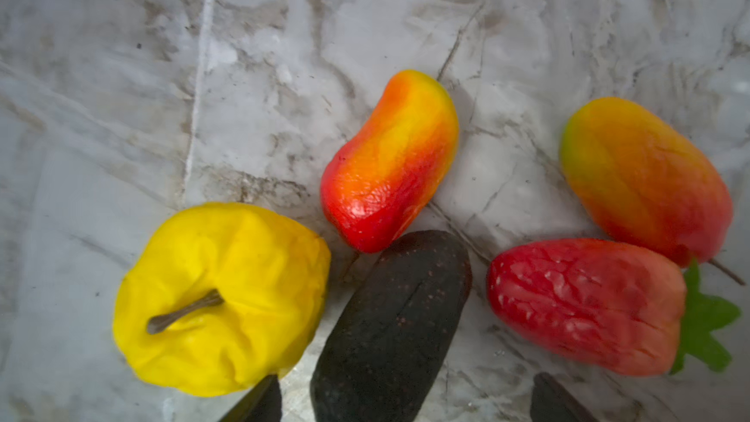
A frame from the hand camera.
Q1. Name the object, the avocado or the strawberry seen at <582, 305>, that is farther from the gripper's fingertips.
A1. strawberry

Q2. In the frame, is the yellow fruit seen at <219, 298> to the right or to the left of the avocado?
A2. left

Q3. Moving 25 mm along the pointing direction, do the gripper's fingertips undershoot the yellow fruit seen at <219, 298>? Return a boolean.
A3. false

